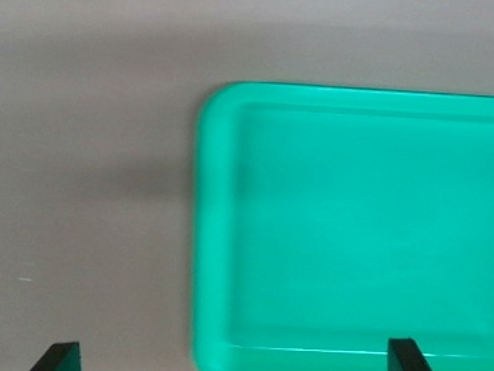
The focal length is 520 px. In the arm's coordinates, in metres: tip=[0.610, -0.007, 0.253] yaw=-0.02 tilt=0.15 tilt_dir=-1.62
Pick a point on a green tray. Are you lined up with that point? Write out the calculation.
Green tray: at (451, 223)
Spot straight below the gripper: (253, 150)
Error right in the image ≈ 0.162 m
Error up in the image ≈ -0.064 m
Image right, in the arm's axes = (cos(yaw), sin(yaw)) = (cos(-0.02), sin(-0.02)) = (1.000, -0.020)
Image up, in the arm's axes = (-sin(yaw), cos(yaw)) = (0.020, 1.000)
Move = error right × image right + error up × image up = 0.162 × (1.000, -0.020) + (-0.064) × (0.020, 1.000) = (0.161, -0.067) m
New position = tip + move = (0.610, -0.007) + (0.161, -0.067) = (0.771, -0.074) m
Distance to move = √(0.161² + (-0.067)²) = 0.174 m
Lined up (within 0.02 m)? 0.174 ≥ 0.02, so no
